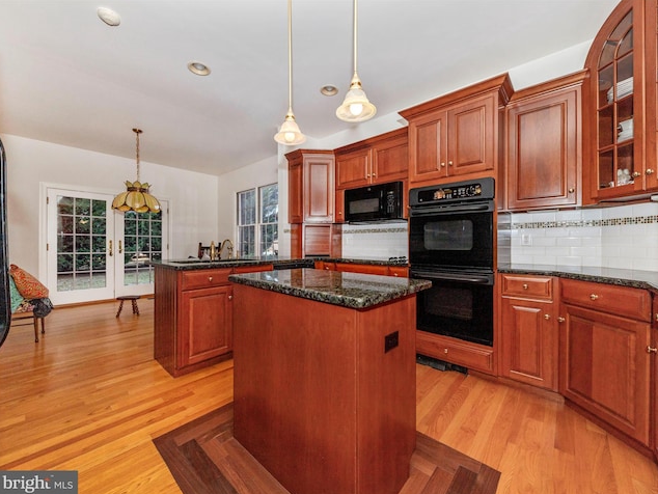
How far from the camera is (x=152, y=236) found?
5.69m

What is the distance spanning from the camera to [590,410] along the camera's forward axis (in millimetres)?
1727

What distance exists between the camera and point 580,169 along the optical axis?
2.04 m

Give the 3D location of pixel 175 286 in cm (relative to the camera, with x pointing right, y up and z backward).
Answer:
(-123, -32, -230)

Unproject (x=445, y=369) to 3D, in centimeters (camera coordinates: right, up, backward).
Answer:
(100, -105, -245)

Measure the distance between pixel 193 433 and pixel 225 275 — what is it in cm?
123

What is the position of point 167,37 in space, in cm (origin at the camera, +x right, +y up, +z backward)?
(-123, 160, -221)

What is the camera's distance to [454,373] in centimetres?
240

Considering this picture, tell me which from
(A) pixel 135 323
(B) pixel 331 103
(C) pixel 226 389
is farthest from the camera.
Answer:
(A) pixel 135 323

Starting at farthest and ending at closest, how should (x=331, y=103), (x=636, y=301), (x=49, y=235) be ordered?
(x=49, y=235) → (x=331, y=103) → (x=636, y=301)

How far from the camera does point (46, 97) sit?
312 centimetres

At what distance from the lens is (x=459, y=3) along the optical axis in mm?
1891

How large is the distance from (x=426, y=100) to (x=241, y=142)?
9.34 ft

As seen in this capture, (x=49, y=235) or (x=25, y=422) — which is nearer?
(x=25, y=422)

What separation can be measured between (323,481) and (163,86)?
11.5 feet

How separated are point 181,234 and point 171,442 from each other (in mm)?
5203

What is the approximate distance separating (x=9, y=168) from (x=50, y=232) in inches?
40.6

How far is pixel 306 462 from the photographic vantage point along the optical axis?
120 centimetres

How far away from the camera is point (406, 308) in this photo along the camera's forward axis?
4.27 ft

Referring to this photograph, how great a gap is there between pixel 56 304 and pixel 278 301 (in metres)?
5.43

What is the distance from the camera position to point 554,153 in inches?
83.8

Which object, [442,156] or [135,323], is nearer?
[442,156]

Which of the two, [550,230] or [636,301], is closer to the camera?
[636,301]
